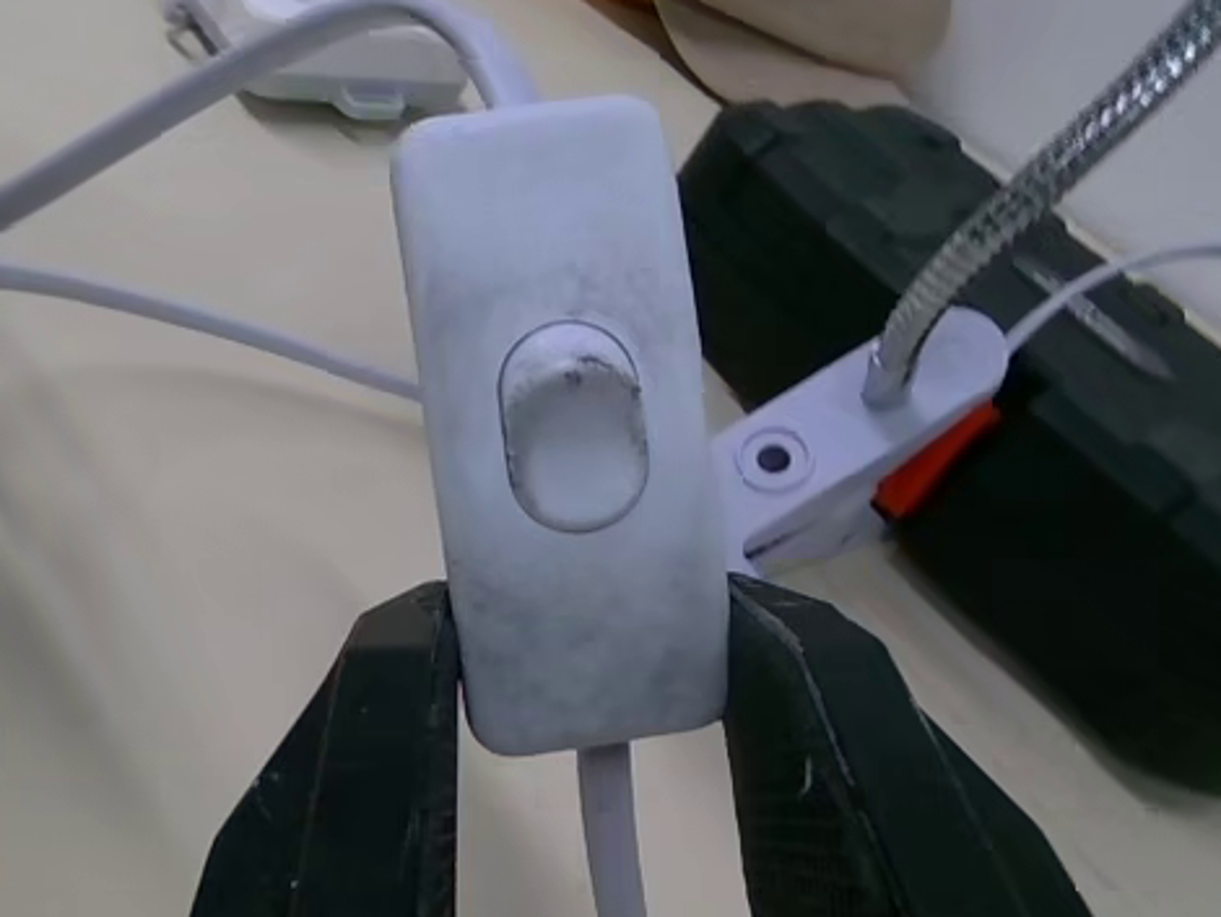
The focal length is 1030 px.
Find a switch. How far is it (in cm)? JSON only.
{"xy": [572, 398], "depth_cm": 8.5}
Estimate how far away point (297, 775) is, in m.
0.069
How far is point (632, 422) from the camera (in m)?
0.086
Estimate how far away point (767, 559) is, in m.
0.268
